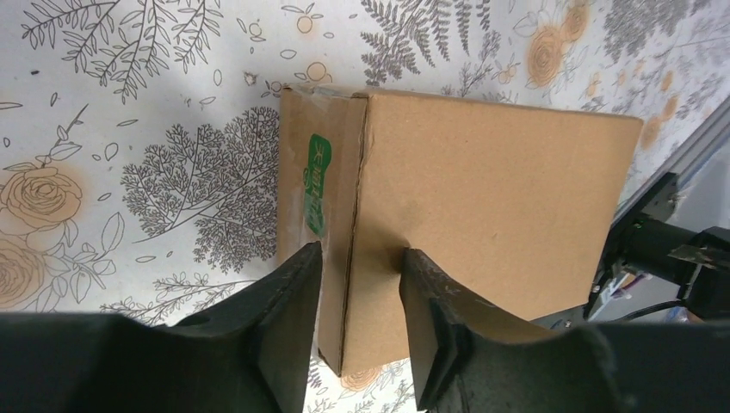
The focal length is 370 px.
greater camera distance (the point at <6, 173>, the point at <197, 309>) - The point at <197, 309>
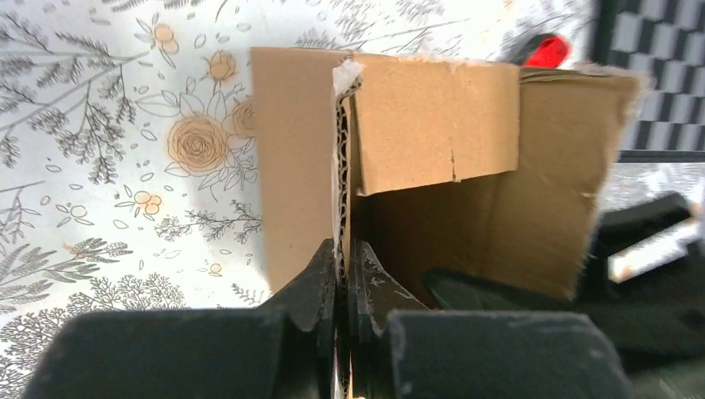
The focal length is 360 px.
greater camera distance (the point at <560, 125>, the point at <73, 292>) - The point at <73, 292>
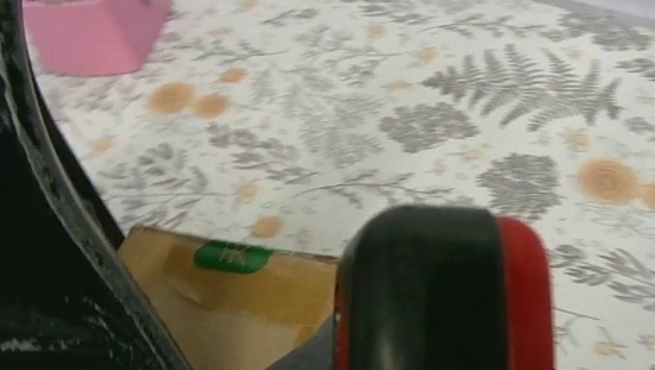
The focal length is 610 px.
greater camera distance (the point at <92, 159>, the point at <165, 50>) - The point at <165, 50>
